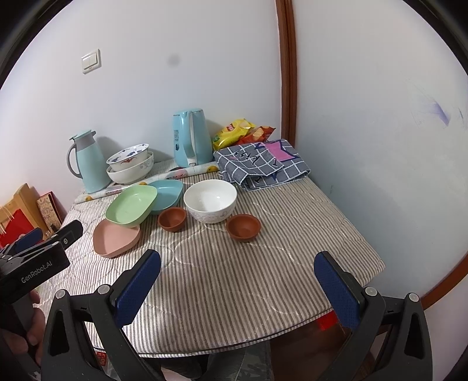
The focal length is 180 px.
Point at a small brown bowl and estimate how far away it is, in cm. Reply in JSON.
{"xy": [242, 228], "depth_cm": 39.2}
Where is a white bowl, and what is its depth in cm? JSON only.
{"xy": [210, 200], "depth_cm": 45.1}
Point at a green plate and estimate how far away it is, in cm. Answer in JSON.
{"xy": [134, 204], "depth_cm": 43.2}
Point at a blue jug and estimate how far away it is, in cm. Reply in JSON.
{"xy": [192, 142], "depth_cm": 52.6}
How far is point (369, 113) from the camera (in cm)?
34.9
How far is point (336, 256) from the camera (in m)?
0.323
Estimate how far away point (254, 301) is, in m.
0.271
